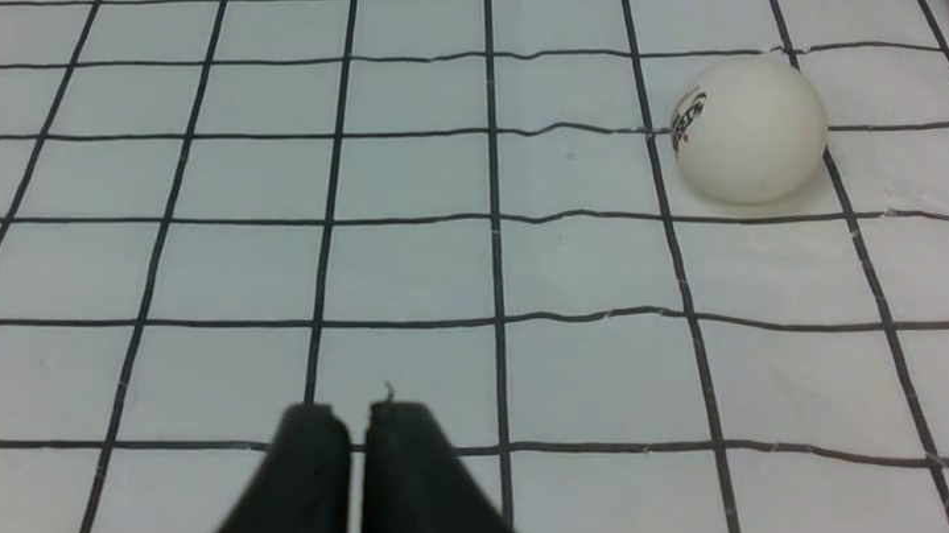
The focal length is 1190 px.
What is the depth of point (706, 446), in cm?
27.4
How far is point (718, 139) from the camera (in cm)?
31.6
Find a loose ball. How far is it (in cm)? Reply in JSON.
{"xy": [749, 128], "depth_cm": 31.4}
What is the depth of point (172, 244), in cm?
33.6
